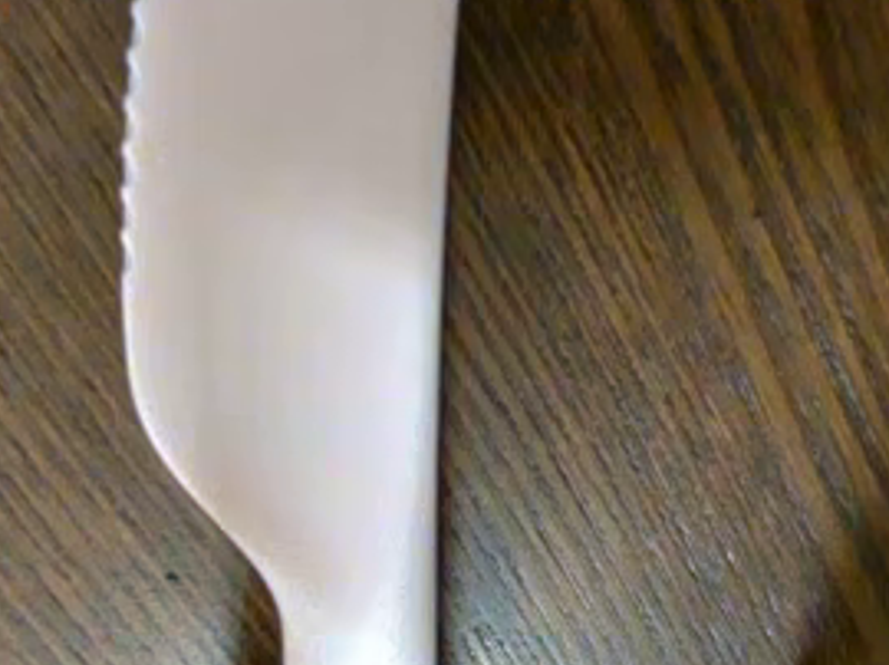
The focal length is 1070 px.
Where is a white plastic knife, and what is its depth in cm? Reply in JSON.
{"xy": [291, 60], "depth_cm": 7.2}
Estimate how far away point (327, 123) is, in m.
0.073
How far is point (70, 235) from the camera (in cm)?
7.8
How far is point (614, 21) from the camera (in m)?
0.071
